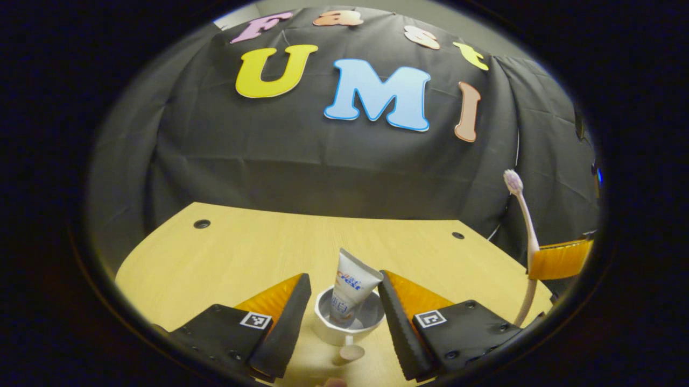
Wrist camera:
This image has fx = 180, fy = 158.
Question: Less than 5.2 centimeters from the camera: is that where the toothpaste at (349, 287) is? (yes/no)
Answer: No.

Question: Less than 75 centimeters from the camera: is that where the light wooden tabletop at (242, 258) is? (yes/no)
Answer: Yes.

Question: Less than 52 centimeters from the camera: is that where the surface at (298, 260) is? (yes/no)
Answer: Yes.

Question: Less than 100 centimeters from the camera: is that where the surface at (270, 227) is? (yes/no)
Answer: Yes.

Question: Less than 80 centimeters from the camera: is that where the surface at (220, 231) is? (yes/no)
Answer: Yes.

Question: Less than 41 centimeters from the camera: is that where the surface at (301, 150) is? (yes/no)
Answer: No.

